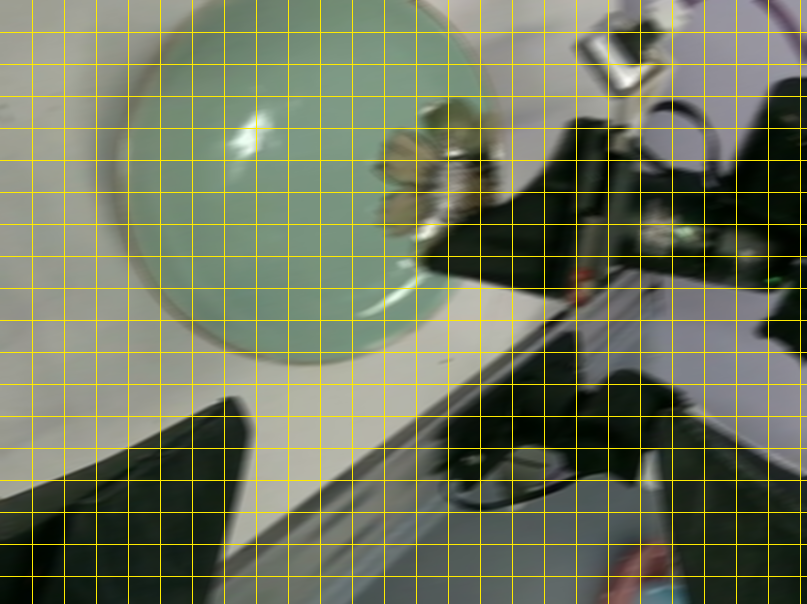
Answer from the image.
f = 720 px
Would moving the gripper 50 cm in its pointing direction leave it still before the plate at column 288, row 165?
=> No
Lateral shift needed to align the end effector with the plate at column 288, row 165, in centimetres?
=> 9.7 cm left
